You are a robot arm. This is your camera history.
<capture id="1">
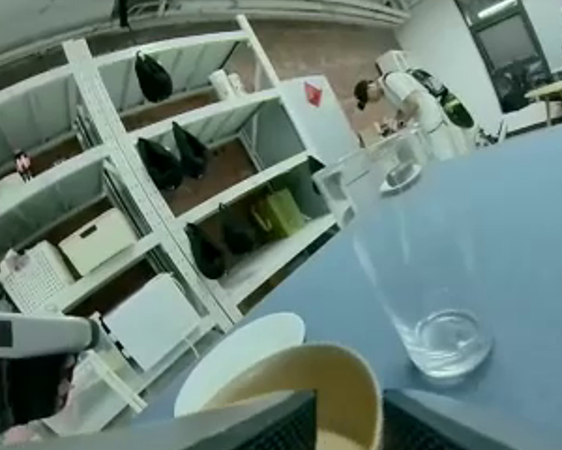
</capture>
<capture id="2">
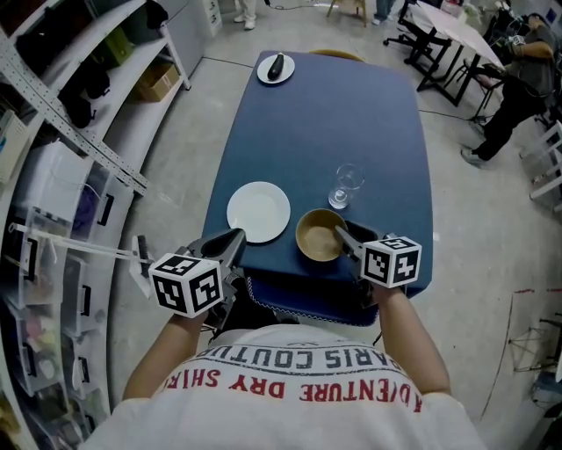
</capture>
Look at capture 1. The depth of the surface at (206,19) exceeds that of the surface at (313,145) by 0.40 metres.
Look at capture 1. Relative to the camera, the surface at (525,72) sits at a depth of 2.99 metres.
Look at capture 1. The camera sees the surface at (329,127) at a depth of 1.87 metres.
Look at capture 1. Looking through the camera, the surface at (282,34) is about 2.61 metres away.
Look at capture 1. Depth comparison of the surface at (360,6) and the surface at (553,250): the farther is the surface at (360,6).
